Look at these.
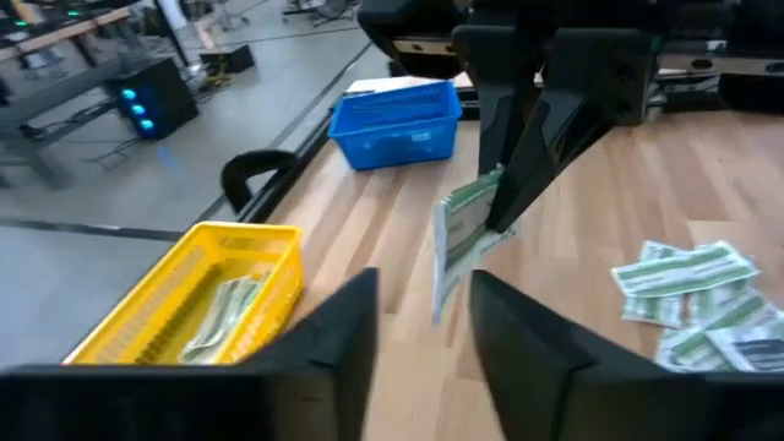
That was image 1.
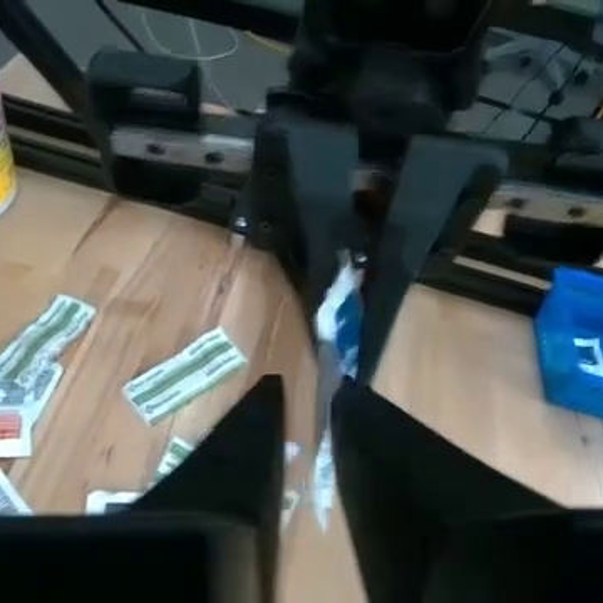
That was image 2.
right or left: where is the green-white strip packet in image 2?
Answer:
left
